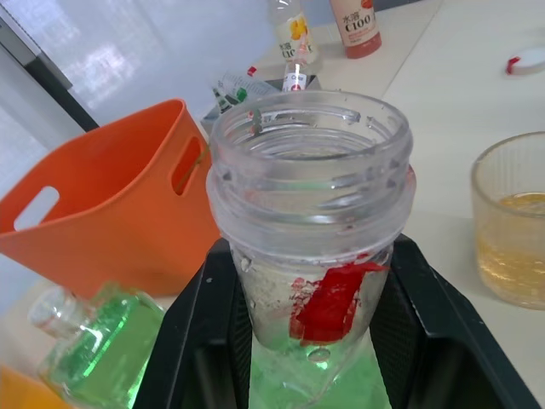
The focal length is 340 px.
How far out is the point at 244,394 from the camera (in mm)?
66

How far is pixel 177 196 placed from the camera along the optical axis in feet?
1.009

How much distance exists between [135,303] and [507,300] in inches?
11.00

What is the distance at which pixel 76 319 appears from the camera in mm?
248

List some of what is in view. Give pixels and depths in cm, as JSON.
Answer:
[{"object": "green square bottle", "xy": [94, 348], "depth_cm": 25.0}]

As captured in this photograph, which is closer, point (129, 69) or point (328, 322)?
point (328, 322)

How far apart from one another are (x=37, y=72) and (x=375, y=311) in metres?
0.703

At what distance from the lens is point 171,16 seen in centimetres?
77.0

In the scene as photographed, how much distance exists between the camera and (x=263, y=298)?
64 mm

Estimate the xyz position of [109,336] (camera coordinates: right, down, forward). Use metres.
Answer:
(-0.123, 0.104, 0.255)

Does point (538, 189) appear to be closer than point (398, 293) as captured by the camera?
No

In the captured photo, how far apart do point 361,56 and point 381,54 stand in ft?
0.113

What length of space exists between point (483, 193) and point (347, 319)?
158 mm

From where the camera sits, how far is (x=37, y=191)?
411 mm

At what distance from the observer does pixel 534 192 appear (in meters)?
0.219

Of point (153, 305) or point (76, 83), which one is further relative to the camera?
point (76, 83)

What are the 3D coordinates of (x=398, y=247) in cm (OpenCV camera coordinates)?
(2.7, 1.0, 7.1)

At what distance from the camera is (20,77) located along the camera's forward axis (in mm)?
575
